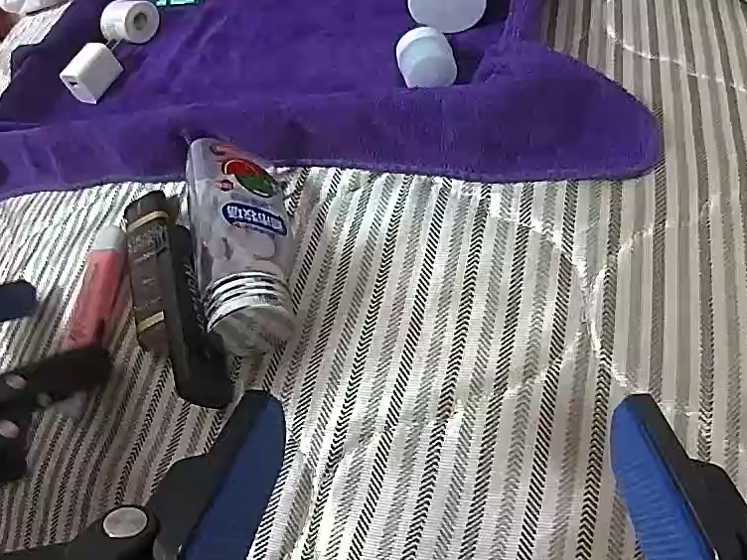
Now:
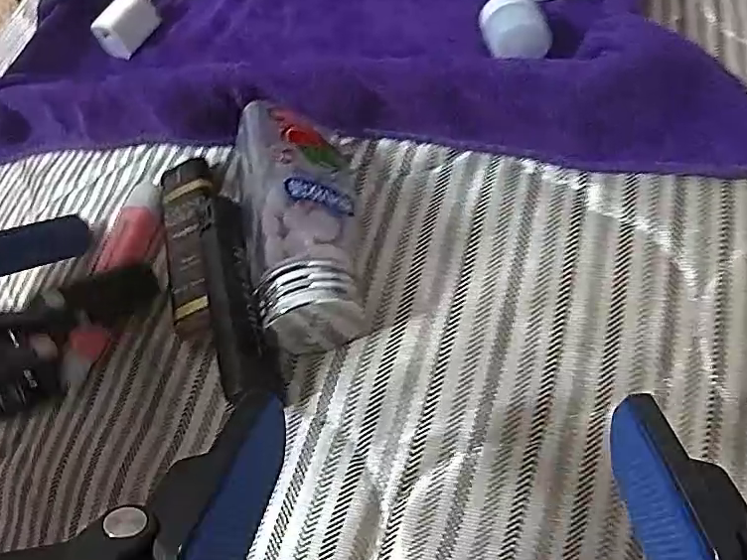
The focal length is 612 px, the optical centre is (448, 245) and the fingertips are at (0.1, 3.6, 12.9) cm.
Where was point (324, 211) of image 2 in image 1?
[260, 232]
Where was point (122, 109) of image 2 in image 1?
[90, 152]
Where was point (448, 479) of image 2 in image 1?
[367, 456]
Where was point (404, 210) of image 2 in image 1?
[331, 227]
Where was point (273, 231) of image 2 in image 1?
[220, 253]
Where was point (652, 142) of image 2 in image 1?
[547, 153]
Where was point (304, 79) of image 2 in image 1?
[247, 118]
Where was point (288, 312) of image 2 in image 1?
[226, 316]
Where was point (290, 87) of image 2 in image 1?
[232, 126]
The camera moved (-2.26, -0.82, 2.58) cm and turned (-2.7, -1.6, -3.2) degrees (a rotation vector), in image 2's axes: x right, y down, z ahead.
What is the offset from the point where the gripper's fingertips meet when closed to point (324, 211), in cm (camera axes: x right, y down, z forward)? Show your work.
Same point in image 1: (260, 232)
Lens distortion: too large to triangulate
Depth ≈ 17.9 cm
Right of the camera = (x - centre x) · depth / focal length = (324 - 448) · 17.9 / 612 = -3.6 cm
Down from the camera = (y - centre y) · depth / focal length = (211 - 245) · 17.9 / 612 = -1.0 cm
Offset = (right, down, depth) - fingertips = (-3.6, -1.0, 17.9) - (0.1, 3.6, 12.9) = (-3.7, -4.6, 5.0) cm
If I closed now, would that point be between the fingertips? no
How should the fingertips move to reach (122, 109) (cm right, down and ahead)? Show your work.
Same point in image 1: (90, 152)
Lens distortion: too large to triangulate
Depth ≈ 23.6 cm
Right of the camera ≈ -14.3 cm
Down from the camera ≈ -5.9 cm
Offset = (right, down, depth) - fingertips = (-14.3, -5.9, 23.6) - (0.1, 3.6, 12.9) = (-14.4, -9.5, 10.7) cm
If I closed now, would that point be between the fingertips? no
